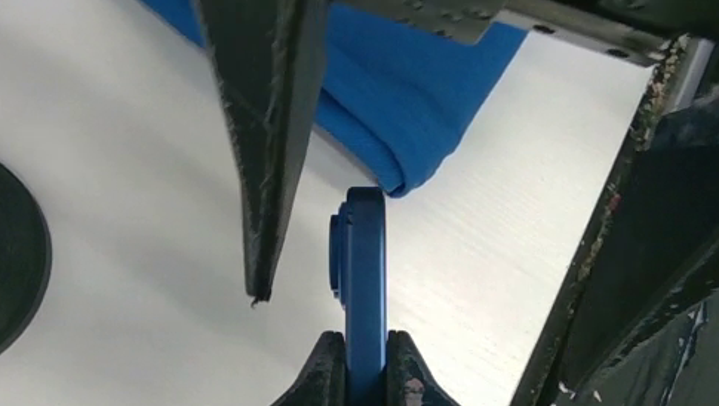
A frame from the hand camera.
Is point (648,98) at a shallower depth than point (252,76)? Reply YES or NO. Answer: NO.
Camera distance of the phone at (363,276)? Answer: Its depth is about 11.8 cm.
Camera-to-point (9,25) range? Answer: 32.8 cm.
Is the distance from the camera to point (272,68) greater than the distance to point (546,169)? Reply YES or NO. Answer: NO.
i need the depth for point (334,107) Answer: 31.5 cm or so.
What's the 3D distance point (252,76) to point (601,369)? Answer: approx 11.0 cm
